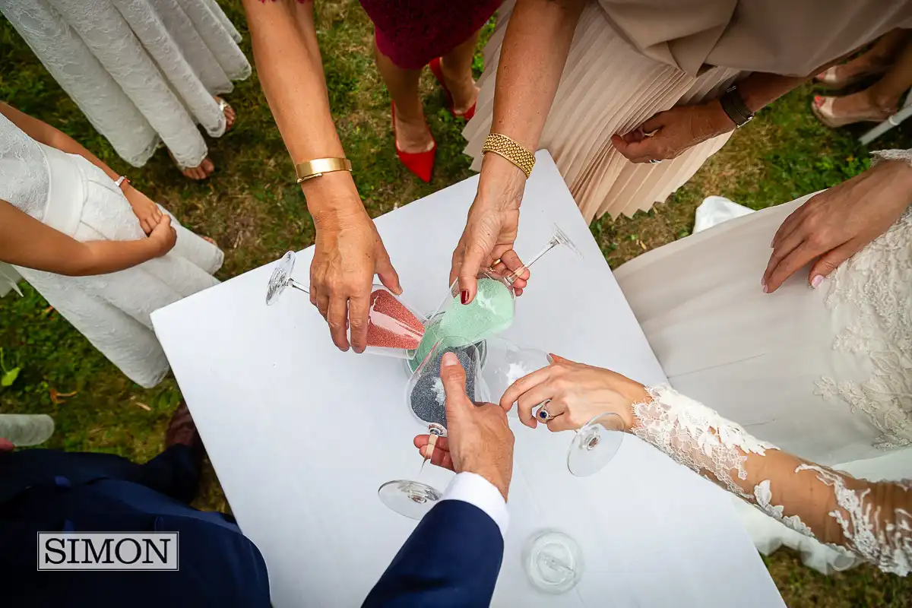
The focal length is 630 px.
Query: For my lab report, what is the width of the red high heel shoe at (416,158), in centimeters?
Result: Approximately 8.9 centimeters.
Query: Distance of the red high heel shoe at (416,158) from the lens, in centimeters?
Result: Approximately 140.3 centimeters.
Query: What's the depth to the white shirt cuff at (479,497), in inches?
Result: Approximately 22.9 inches.
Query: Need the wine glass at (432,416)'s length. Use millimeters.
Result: Approximately 205 millimeters.
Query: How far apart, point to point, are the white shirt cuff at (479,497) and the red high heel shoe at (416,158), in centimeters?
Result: Approximately 97.0 centimeters.
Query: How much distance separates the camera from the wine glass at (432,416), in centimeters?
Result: Approximately 71.9 centimeters.
